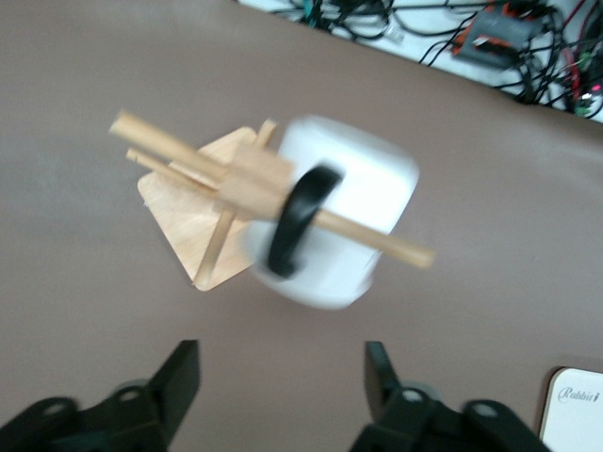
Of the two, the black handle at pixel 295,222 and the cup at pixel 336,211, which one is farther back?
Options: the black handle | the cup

the cup

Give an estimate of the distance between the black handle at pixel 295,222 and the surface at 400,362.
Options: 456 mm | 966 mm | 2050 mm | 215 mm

456 mm

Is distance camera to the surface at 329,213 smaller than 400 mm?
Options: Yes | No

Yes

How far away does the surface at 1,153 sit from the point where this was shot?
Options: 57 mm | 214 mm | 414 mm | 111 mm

414 mm

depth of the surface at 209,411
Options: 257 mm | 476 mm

476 mm

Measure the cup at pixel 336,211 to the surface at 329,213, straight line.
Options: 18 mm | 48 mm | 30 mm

18 mm

